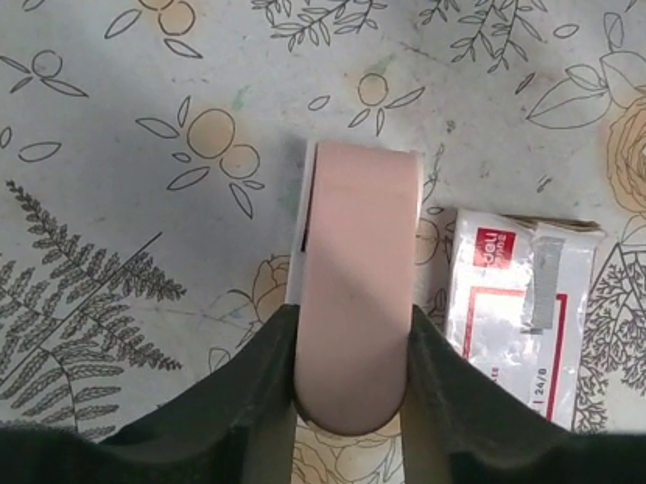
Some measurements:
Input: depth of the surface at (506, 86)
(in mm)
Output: 162
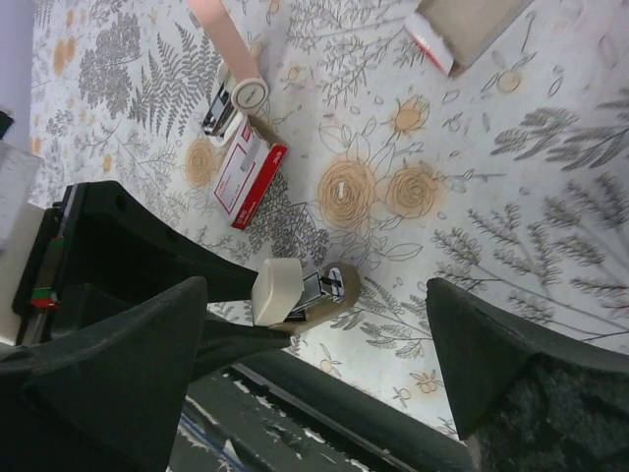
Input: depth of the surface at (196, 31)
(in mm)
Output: 311
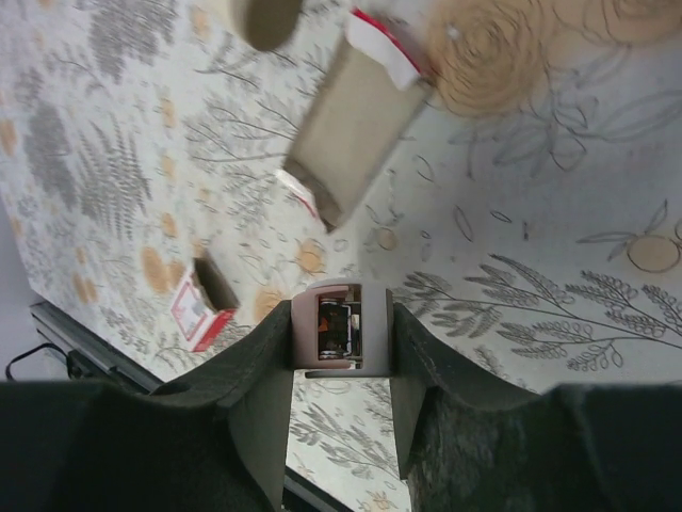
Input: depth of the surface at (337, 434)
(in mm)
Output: 230
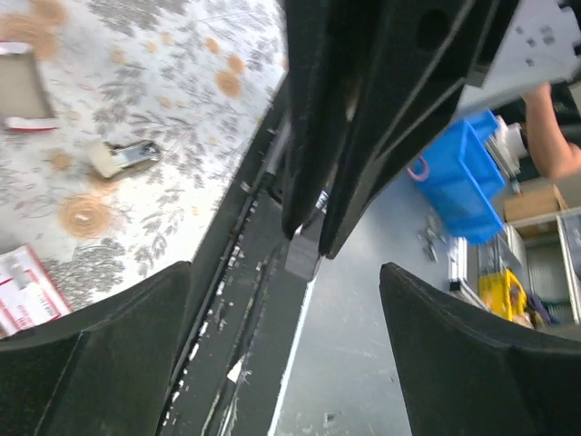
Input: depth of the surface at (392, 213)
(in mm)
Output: 680
